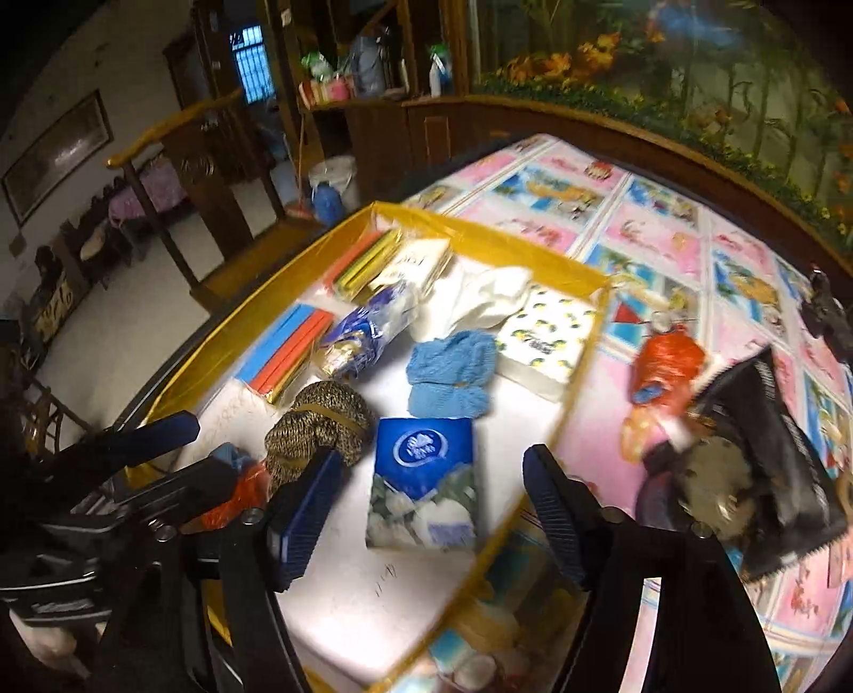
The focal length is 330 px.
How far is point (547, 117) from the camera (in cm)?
87.3
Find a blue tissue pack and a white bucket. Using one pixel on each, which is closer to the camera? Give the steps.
Blue tissue pack: pixel (425, 492), depth ~ 14.3 cm
White bucket: pixel (336, 171), depth ~ 150.7 cm
Depths: 14.3 < 150.7
Closer to the camera: blue tissue pack
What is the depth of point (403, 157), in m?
1.266
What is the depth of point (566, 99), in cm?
81.2
